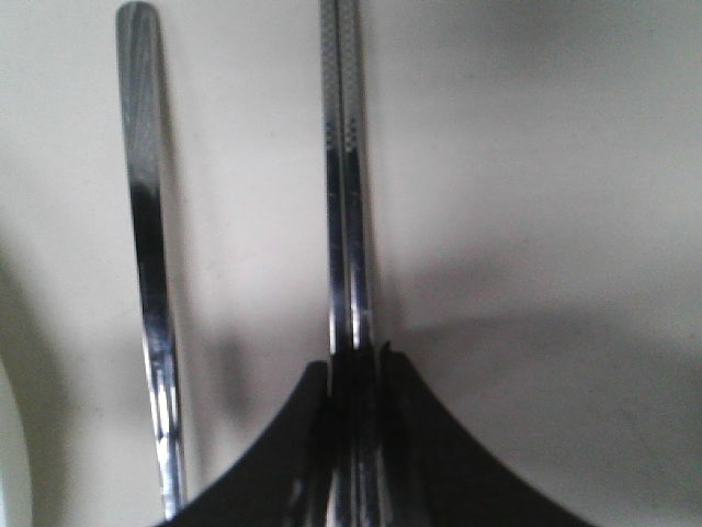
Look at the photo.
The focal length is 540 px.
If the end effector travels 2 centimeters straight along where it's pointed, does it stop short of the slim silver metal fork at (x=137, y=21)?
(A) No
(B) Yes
(B)
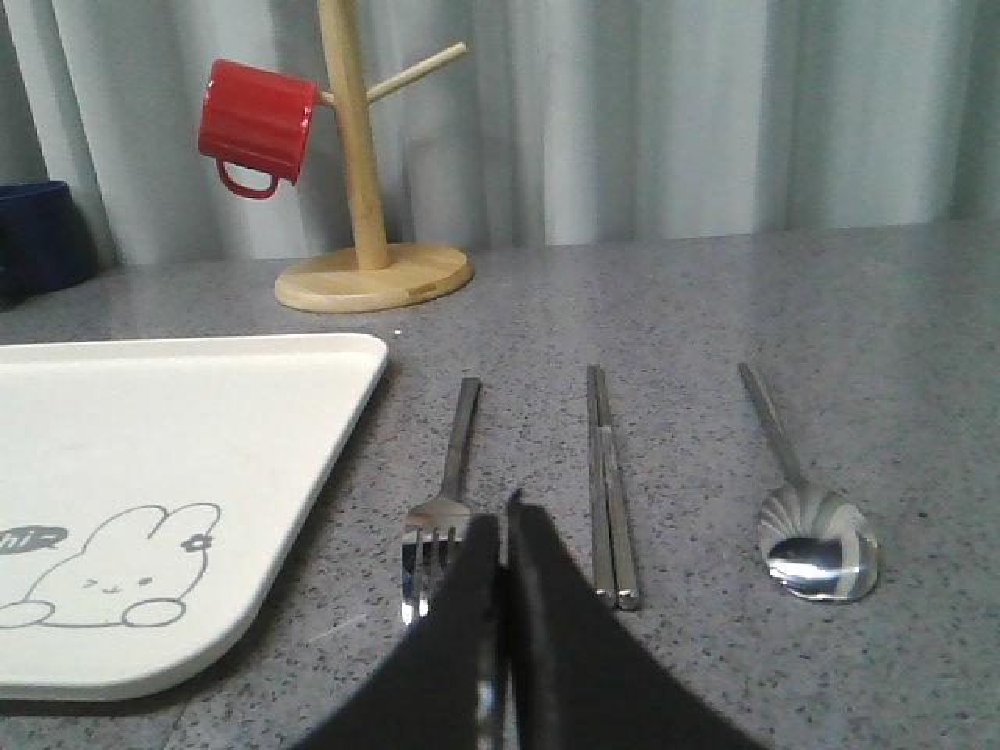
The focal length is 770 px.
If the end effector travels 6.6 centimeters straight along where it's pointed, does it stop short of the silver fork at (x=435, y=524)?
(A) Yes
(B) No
(A)
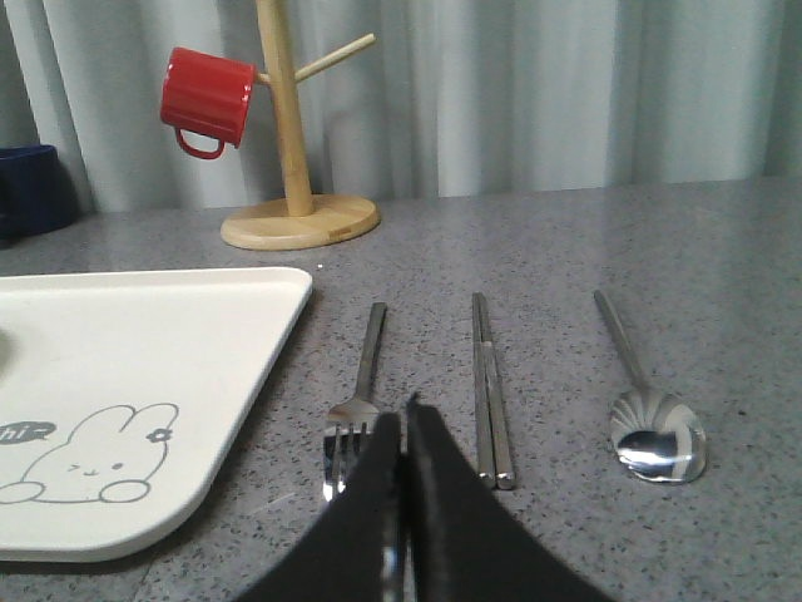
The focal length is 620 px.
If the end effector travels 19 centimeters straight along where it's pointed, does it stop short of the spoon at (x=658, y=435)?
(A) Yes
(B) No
(B)
